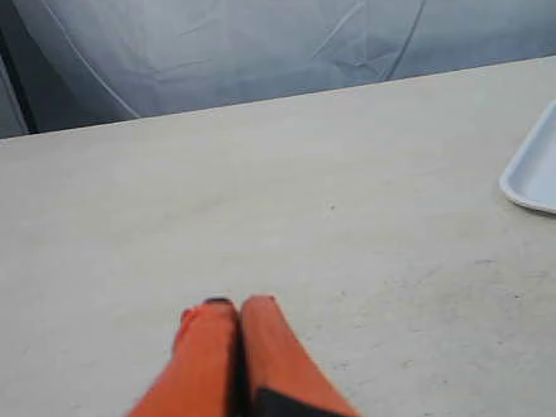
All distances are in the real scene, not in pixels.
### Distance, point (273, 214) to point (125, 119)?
Approx. 13.8in.

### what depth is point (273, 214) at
Approx. 20.3in.

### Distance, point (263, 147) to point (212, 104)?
Approx. 7.5in.

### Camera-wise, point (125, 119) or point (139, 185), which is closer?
Point (139, 185).

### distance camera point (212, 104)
Approx. 31.0in.

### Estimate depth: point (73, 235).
Approx. 20.4in.

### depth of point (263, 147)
Approx. 24.5in.

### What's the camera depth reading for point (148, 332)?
Approx. 16.1in.

